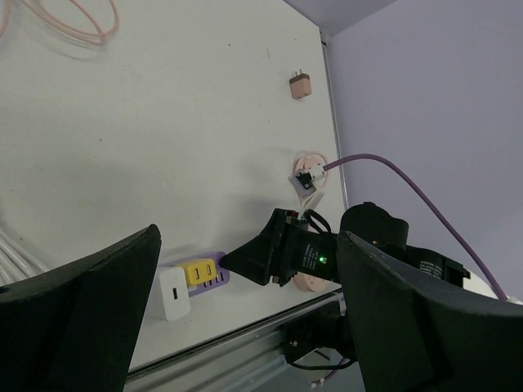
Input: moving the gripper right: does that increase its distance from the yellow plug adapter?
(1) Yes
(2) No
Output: 1
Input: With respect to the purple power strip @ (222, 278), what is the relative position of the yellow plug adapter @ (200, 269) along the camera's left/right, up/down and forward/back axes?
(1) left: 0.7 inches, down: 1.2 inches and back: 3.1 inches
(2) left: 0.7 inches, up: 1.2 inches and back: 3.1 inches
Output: 2
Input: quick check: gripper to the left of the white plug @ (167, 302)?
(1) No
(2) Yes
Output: 1
